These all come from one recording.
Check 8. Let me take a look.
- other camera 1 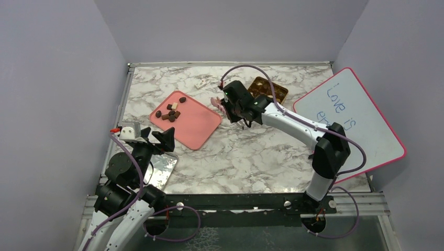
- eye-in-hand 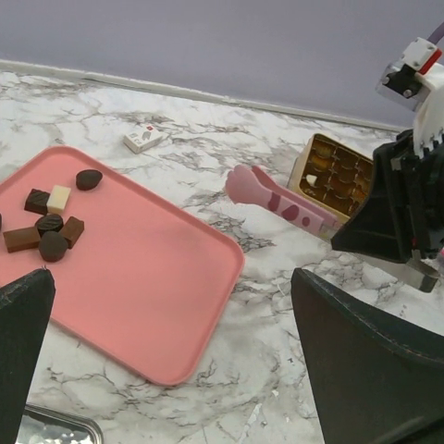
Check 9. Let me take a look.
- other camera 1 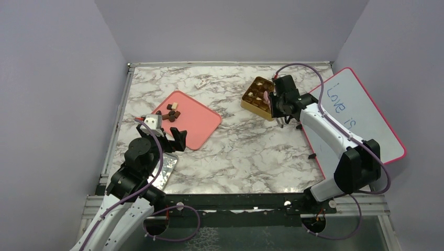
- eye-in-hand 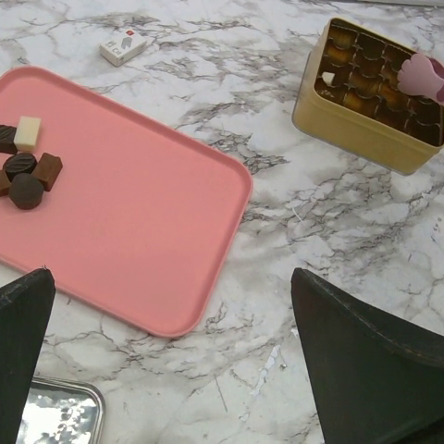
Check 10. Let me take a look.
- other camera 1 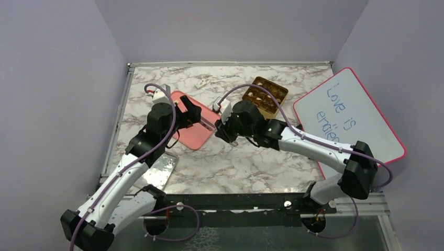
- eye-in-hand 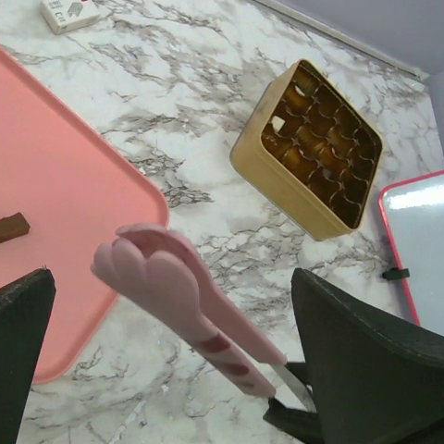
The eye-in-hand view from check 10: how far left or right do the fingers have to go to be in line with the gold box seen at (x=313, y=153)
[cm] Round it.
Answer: Laterally, the gold box seen at (x=313, y=153) lies away from the gripper tips by 17 centimeters to the right.
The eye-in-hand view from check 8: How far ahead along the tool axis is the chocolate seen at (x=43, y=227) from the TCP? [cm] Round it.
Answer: The axial distance from the jaws to the chocolate seen at (x=43, y=227) is 21 centimeters.
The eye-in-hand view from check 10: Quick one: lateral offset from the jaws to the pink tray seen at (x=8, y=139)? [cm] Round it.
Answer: I need to move sideways to line up with the pink tray seen at (x=8, y=139), and the move is 16 centimeters to the left.
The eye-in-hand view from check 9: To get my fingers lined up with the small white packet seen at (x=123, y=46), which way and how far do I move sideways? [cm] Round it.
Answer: The left-right offset of the small white packet seen at (x=123, y=46) with respect to the end effector is 7 centimeters to the left.
